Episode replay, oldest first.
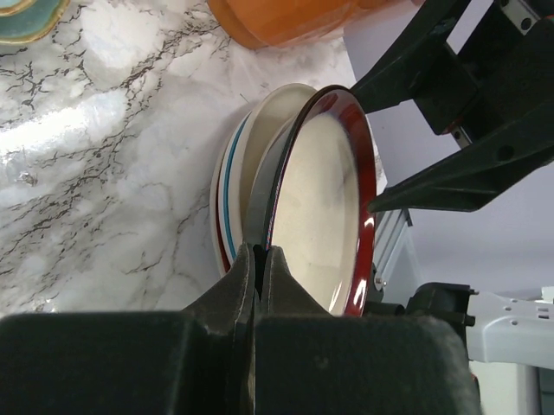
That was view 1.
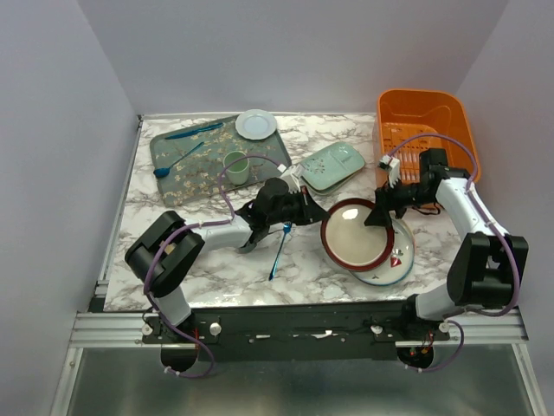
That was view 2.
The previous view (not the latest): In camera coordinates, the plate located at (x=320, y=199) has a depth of 0.240 meters.
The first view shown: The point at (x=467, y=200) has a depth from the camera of 0.227 meters.
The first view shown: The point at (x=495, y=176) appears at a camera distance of 0.208 meters.
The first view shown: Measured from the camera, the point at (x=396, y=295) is 0.613 meters away.
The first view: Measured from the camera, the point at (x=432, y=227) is 0.683 meters away.
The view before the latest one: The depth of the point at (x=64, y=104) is 0.200 meters.
